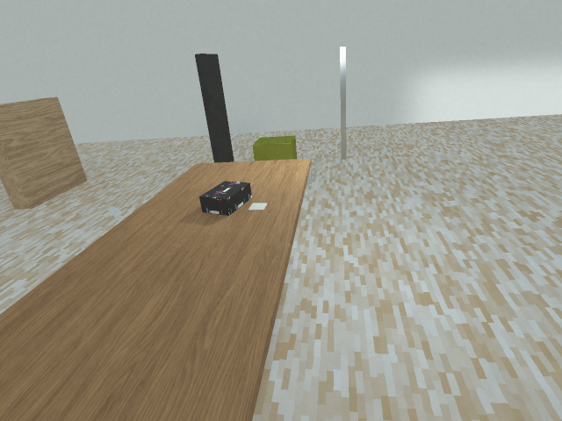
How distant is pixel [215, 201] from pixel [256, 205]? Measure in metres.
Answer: 0.137
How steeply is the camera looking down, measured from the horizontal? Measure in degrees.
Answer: 25
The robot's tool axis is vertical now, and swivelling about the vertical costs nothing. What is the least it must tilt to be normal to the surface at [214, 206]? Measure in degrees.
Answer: 90
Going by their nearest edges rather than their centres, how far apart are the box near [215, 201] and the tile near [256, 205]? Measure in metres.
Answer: 0.027
